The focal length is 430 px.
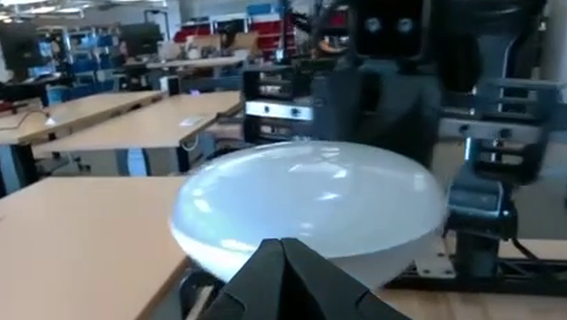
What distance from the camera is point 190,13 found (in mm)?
5497

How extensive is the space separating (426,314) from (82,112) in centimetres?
262.4

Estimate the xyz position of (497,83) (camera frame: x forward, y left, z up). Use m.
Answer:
(0.245, -0.116, 0.041)

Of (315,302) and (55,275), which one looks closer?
(315,302)

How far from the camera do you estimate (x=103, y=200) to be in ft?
3.729

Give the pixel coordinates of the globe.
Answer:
[307, 211]

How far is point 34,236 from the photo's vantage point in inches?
36.65

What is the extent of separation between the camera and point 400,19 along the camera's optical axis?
258 millimetres

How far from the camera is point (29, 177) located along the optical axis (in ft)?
7.620

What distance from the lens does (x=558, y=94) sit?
0.768ft

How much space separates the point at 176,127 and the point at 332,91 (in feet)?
6.805

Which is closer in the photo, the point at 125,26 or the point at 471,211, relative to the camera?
the point at 471,211

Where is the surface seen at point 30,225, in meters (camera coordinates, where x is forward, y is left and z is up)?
(0.996, 0.628, -0.163)

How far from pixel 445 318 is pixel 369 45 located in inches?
16.95

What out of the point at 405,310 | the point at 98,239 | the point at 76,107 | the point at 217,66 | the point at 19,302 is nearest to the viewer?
the point at 405,310

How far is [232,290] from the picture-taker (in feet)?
0.239

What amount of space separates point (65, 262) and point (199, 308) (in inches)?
15.06

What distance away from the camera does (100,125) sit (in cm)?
245.8
